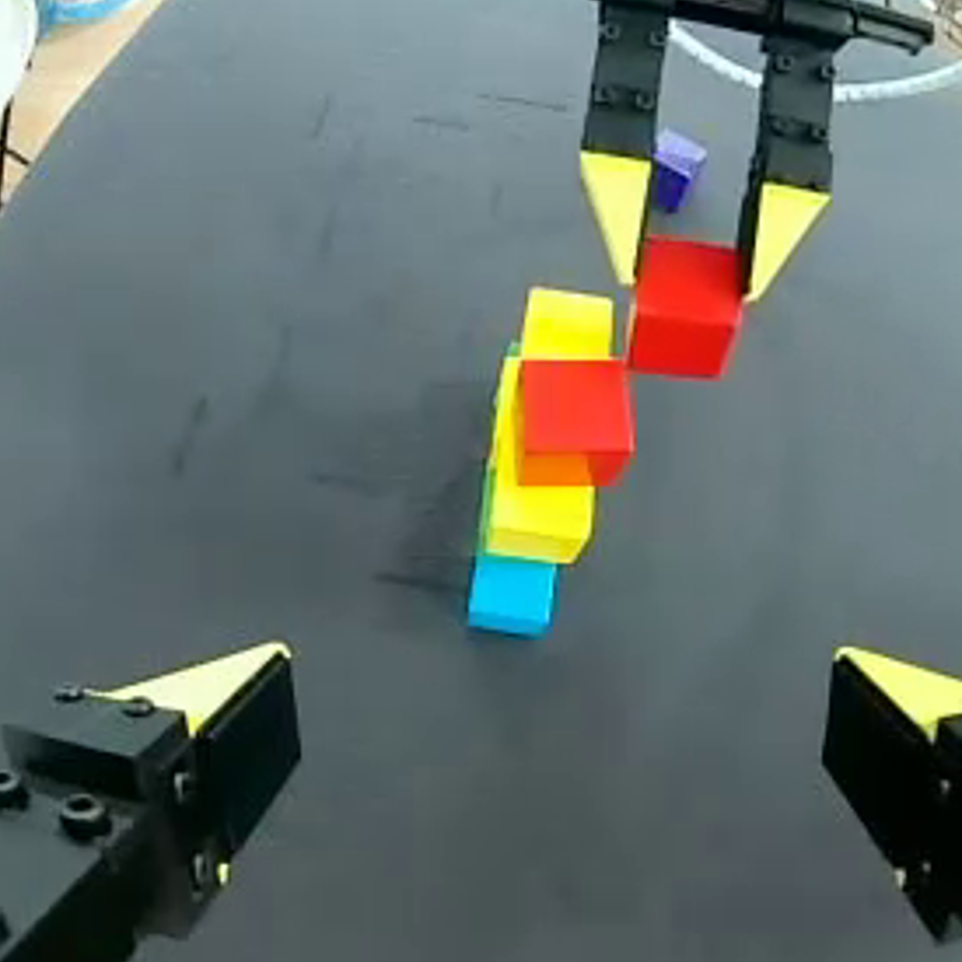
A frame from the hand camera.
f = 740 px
Quick check: the solid red cube near (683, 285) wider than 2 centimetres? Write 1 for yes and 0 for no. 1
the depth at the purple cube near (676, 166) (centimeters)? Don't use digits. thirty-nine centimetres
How far is the solid red cube near (683, 285) from me, looking through this camera (centimeters)? Don't use digits. twenty-one centimetres
